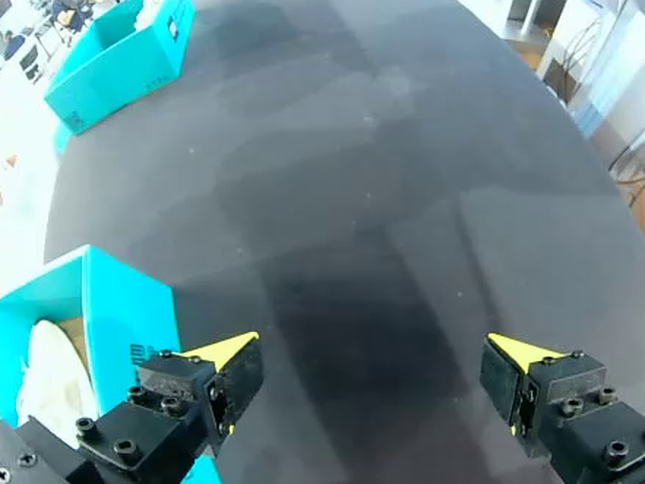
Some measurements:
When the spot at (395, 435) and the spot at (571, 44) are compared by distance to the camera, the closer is the spot at (395, 435).
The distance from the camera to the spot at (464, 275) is 30.4 centimetres.
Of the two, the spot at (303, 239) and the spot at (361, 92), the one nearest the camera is the spot at (303, 239).
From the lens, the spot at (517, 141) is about 35.5 centimetres away.
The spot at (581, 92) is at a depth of 54.5 centimetres.
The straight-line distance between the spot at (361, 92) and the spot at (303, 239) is 24.0 centimetres.
